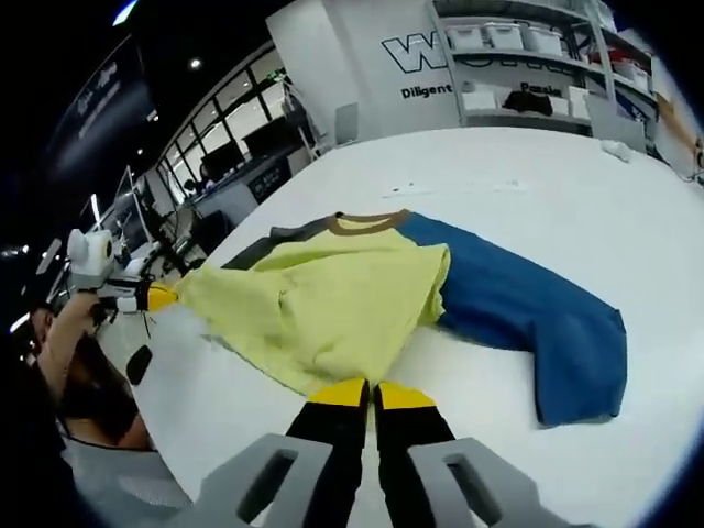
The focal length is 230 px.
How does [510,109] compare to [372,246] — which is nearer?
[372,246]

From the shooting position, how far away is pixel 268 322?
20.2 centimetres

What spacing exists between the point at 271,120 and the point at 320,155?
1531 millimetres

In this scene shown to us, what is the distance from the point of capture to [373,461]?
0.129 m

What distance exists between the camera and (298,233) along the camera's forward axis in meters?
0.393

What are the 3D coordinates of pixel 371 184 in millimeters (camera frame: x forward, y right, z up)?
(488, 14, 203)

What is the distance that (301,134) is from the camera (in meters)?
2.109

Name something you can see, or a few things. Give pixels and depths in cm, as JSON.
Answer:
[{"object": "blue sleeve", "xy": [528, 308], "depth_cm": 16.9}]

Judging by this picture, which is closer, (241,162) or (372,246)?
(372,246)

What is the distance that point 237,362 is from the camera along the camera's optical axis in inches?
9.32

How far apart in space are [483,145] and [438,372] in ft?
2.058

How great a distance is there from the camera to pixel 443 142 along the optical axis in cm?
61.1

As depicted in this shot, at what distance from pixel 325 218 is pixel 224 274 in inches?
9.06

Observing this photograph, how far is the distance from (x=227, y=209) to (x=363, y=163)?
6.410 ft

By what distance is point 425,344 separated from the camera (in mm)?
190

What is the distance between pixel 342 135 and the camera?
1897mm

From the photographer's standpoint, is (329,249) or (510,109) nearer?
(329,249)

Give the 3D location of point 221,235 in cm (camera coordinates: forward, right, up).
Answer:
(211.1, -152.5, 42.2)
